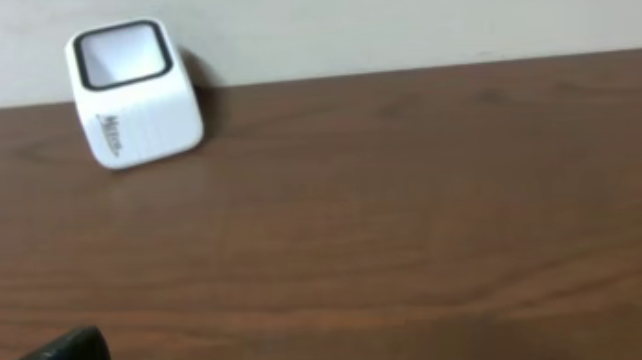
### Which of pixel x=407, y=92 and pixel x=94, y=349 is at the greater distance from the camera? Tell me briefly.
Of the two, pixel x=407, y=92 and pixel x=94, y=349, the farther is pixel x=407, y=92.

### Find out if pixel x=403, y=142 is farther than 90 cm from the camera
no

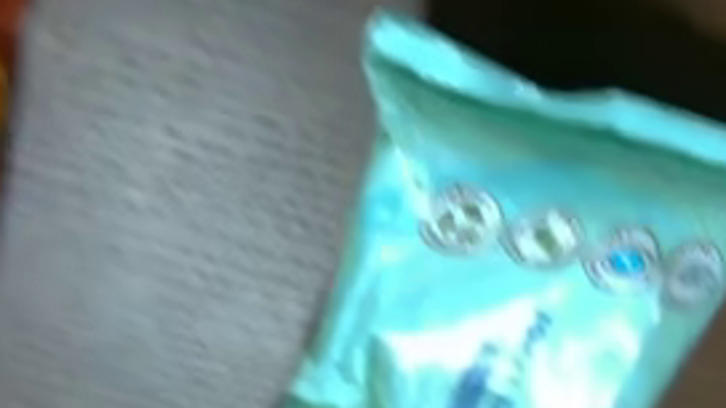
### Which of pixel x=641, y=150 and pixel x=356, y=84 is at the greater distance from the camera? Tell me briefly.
Of the two, pixel x=641, y=150 and pixel x=356, y=84, the farther is pixel x=356, y=84.

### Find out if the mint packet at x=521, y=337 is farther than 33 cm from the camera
no

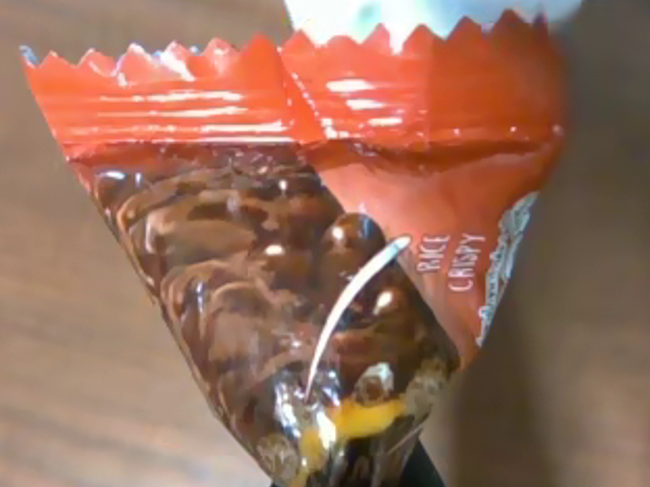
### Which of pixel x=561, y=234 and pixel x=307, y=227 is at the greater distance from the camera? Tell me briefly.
Of the two, pixel x=561, y=234 and pixel x=307, y=227, the farther is pixel x=561, y=234.

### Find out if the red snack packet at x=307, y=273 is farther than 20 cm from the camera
no

